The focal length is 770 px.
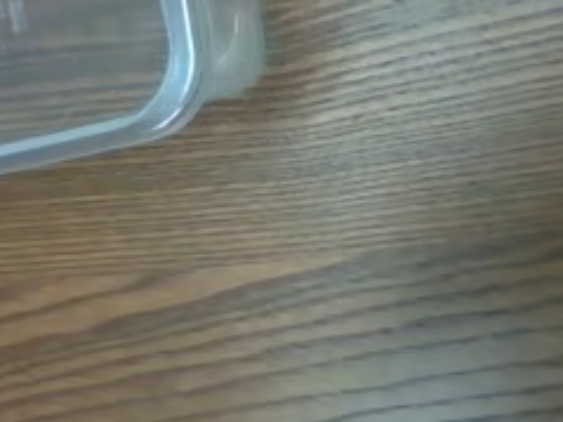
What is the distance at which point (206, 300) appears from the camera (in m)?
0.296

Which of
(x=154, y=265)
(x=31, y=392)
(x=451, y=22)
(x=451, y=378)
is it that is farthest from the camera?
(x=31, y=392)

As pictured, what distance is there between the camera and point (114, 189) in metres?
0.298

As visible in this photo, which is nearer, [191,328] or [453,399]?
[453,399]

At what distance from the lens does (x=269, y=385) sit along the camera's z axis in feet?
0.967

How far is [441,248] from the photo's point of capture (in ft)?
0.881

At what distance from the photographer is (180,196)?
0.292 metres

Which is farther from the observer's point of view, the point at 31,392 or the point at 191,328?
the point at 31,392

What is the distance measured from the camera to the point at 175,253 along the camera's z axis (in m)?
0.296

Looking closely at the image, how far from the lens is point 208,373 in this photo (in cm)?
30.1

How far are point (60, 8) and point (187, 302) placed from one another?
4.78 inches

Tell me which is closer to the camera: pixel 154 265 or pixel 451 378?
pixel 451 378

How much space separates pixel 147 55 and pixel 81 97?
0.104 ft

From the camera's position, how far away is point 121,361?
310mm

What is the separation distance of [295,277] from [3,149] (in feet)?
0.397

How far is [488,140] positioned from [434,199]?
0.028 meters

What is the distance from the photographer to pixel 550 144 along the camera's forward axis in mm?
252

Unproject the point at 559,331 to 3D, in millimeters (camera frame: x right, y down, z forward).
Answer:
(97, 42, 262)

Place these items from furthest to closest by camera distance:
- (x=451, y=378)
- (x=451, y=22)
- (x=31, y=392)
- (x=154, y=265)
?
(x=31, y=392), (x=154, y=265), (x=451, y=378), (x=451, y=22)

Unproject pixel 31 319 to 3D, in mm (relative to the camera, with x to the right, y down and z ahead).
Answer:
(-100, 43, 318)

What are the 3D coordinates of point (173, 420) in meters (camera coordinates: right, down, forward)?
(-0.042, 0.082, 0.308)

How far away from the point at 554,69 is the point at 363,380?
13.0 cm

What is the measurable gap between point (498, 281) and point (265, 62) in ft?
0.372
